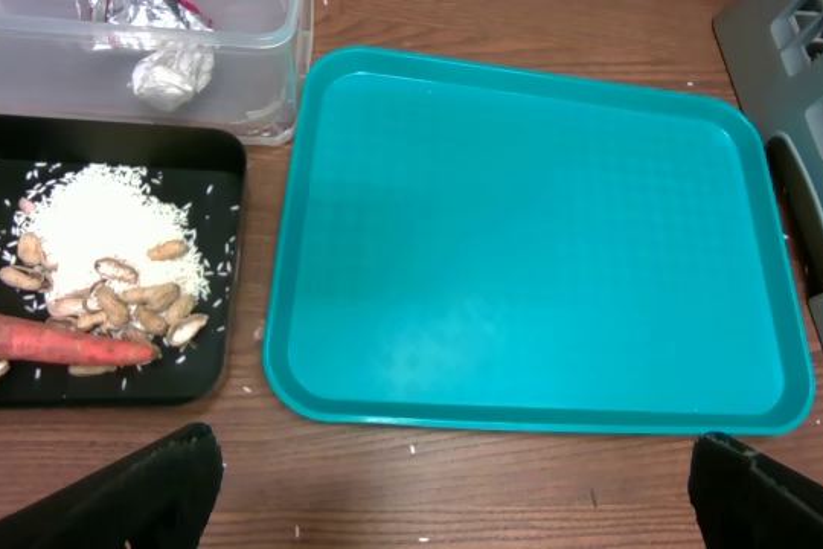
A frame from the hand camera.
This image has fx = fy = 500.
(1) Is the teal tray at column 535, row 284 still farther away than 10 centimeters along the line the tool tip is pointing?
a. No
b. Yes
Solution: b. Yes
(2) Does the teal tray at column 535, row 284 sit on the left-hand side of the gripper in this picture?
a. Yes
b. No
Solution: b. No
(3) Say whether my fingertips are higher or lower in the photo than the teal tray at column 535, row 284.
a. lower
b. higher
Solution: a. lower
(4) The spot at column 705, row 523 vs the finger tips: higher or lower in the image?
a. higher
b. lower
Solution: b. lower
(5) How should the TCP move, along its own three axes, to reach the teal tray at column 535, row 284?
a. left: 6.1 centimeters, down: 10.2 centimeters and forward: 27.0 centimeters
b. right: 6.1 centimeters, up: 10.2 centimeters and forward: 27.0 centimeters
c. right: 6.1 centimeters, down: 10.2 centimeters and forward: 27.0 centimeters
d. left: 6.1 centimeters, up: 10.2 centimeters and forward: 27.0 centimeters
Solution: c. right: 6.1 centimeters, down: 10.2 centimeters and forward: 27.0 centimeters
